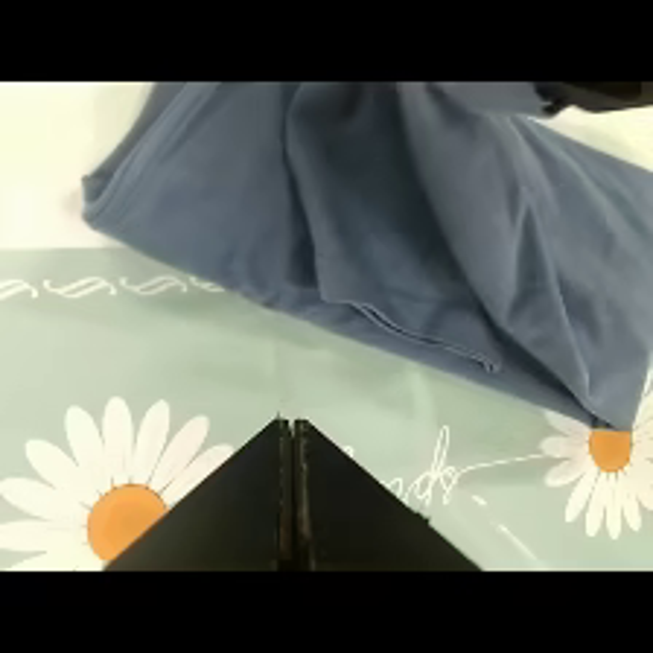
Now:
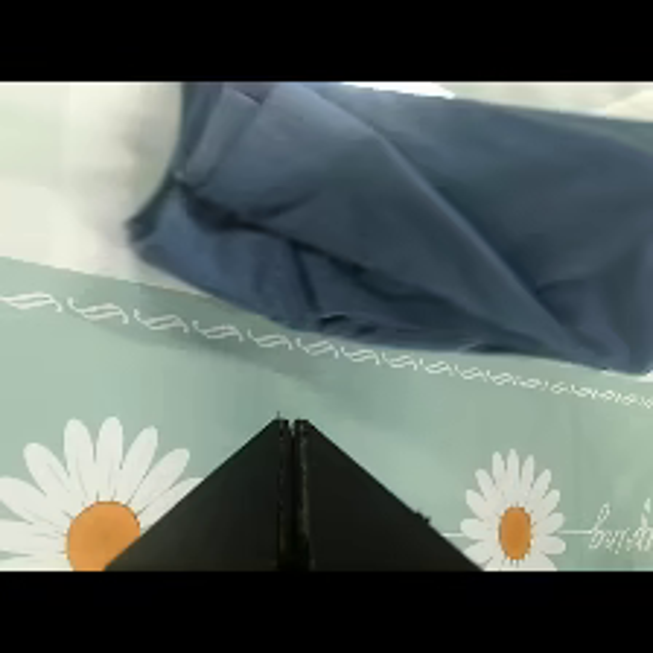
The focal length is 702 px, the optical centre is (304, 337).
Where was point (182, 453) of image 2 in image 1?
[200, 421]
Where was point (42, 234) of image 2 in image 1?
[1, 215]
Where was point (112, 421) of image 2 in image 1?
[116, 402]
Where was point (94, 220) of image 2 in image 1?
[57, 186]
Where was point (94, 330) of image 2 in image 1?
[79, 309]
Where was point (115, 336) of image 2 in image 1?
[103, 311]
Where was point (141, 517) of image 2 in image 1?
[164, 495]
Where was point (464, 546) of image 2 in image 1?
[545, 471]
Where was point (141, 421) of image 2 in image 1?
[148, 397]
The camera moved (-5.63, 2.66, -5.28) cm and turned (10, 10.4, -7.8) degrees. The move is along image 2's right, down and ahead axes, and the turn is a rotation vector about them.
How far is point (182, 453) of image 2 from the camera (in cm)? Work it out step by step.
Match in image 1: (200, 421)
Lens distortion: small
Without the rotation = (200, 421) rotated by (-10, -10.4, 7.8) degrees = (38, 531)
Disparity in x = 38 − 182 = -144 px
Pixels from centre = 38 − 304 = -266 px
Depth = (focal length × move right − pixels from centre × move ahead) ÷ disparity = (702 × (-5.63) − (-266) × (-5.28)) ÷ (-144) = (-3952.26 − 1404.48) ÷ (-144) = -5356.74 ÷ (-144) = 37.2 cm
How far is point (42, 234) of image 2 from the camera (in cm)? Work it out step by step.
Match in image 1: (1, 215)
Lens distortion: small
Without the rotation = (1, 215) rotated by (-10, -10.4, 7.8) degrees = (-143, 281)
Disparity in x = -143 − 42 = -185 px
Pixels from centre = -143 − 304 = -447 px
Depth = (focal length × move right − pixels from centre × move ahead) ÷ disparity = (702 × (-5.63) − (-447) × (-5.28)) ÷ (-185) = (-3952.26 − 2360.16) ÷ (-185) = -6312.42 ÷ (-185) = 34.1 cm
